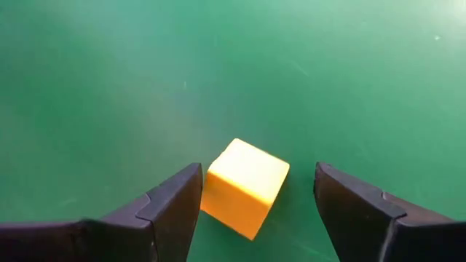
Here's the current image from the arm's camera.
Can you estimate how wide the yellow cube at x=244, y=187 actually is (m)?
0.029 m
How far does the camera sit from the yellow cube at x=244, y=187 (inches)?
3.7 in
